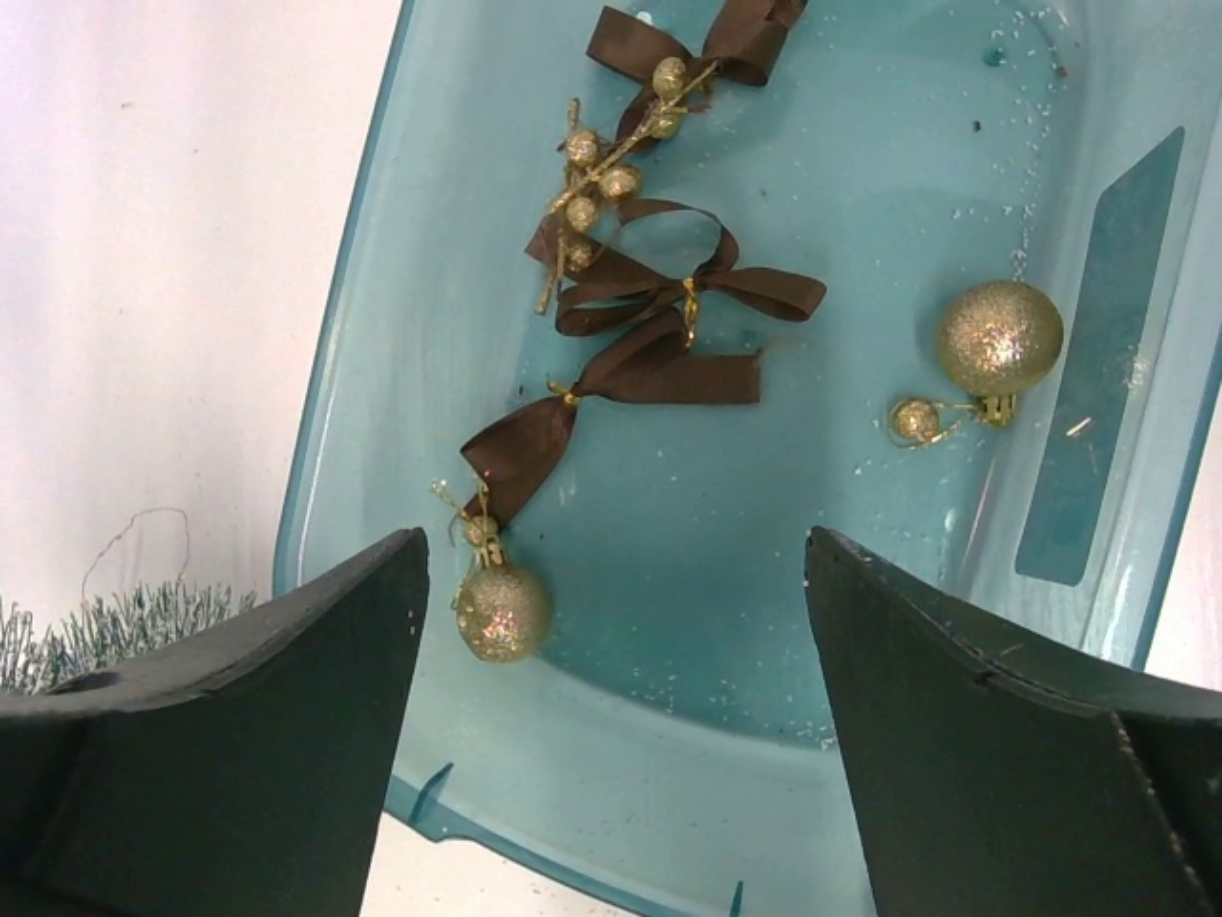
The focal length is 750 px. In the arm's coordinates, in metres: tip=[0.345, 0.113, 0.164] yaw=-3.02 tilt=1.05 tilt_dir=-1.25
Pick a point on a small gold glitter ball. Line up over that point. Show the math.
Small gold glitter ball: at (1003, 329)
Where the gripper would land: (746, 552)
Gap right in the picture ~ 0.091 m
Gap up in the picture ~ 0.071 m
Picture right, in the arm's axes = (cos(yaw), sin(yaw)) = (cos(-3.02), sin(-3.02)) = (-0.993, -0.121)
Picture up, in the arm's axes = (-sin(yaw), cos(yaw)) = (0.121, -0.993)
Move = gap right * picture right + gap up * picture up = 0.091 * (-0.993, -0.121) + 0.071 * (0.121, -0.993) = (-0.082, -0.082) m
New position = tip + move = (0.345, 0.113) + (-0.082, -0.082) = (0.263, 0.031) m
Length of the move = sqrt((-0.082)**2 + (-0.082)**2) = 0.116 m
Already lined up (within 0.02 m)? 0.116 >= 0.02, so no
